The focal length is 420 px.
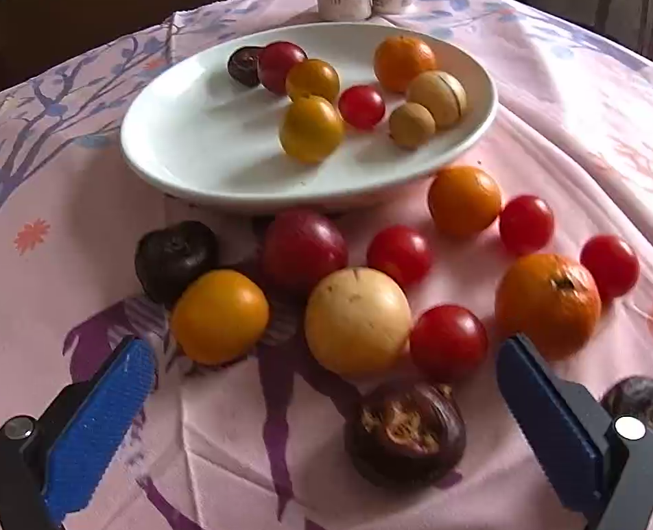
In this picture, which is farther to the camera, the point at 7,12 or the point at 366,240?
the point at 7,12

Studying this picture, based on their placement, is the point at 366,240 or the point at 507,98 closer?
the point at 366,240

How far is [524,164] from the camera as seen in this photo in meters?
0.238

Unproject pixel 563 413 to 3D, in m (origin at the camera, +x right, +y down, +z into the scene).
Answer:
(0.049, 0.032, 0.074)

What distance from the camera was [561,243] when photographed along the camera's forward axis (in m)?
0.195

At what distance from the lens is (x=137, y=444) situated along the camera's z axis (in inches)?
5.97

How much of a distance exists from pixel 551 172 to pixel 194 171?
223mm

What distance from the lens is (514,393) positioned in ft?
0.320

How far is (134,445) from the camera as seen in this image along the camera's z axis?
5.96 inches

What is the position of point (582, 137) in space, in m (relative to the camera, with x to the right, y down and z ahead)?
(0.181, -0.085, 0.248)

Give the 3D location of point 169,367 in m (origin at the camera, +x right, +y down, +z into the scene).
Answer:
(-0.069, 0.047, 0.175)

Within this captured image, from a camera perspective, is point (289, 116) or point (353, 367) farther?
point (289, 116)

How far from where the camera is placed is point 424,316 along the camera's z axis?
15.6 centimetres

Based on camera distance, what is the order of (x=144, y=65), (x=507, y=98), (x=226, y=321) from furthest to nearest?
1. (x=144, y=65)
2. (x=507, y=98)
3. (x=226, y=321)

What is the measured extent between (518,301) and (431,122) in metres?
0.134

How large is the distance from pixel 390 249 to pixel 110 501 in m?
0.158

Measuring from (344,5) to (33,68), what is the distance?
3.217ft

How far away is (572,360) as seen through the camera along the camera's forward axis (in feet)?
0.505

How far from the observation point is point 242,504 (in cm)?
13.5

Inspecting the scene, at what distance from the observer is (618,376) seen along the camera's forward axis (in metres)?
0.144

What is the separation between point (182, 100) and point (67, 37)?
3.130 feet

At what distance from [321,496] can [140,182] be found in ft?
0.743

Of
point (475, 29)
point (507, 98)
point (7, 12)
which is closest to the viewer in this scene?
point (507, 98)
